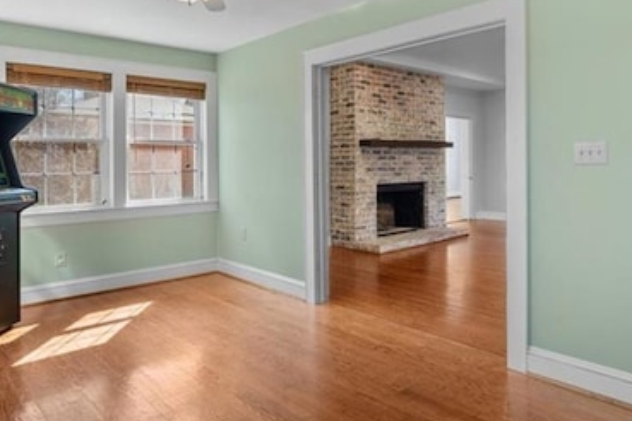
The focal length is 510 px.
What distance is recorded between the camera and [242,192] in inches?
211

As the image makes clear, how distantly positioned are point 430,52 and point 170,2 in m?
3.46

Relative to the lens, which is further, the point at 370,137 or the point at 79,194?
the point at 370,137

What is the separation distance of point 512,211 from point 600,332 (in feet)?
2.50

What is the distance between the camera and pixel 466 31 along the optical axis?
2.98m

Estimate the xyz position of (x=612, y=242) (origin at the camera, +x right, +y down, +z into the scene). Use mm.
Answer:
(1486, 161, 2405)

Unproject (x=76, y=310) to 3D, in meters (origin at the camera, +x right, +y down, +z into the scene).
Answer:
(-1.91, 0.79, 4.54)

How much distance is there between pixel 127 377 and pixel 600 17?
126 inches

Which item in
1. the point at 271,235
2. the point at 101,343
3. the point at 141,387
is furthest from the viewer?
the point at 271,235

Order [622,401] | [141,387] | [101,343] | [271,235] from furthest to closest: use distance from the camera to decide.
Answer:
1. [271,235]
2. [101,343]
3. [141,387]
4. [622,401]

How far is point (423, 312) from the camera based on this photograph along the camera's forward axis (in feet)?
13.4

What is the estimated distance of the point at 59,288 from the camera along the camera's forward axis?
4.87 meters

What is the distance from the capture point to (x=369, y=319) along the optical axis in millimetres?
3976

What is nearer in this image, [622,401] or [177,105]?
[622,401]

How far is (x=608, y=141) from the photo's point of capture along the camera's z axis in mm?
2361

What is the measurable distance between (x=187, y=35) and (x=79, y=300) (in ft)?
8.33

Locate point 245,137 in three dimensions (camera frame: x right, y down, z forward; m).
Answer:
(-0.68, -0.75, 5.23)

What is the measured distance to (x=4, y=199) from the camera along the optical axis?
3737 millimetres

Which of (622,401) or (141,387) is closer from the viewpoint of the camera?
(622,401)

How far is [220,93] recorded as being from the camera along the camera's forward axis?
557 cm

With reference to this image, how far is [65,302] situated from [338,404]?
123 inches

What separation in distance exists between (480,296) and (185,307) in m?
2.50

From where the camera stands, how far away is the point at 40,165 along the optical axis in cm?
480
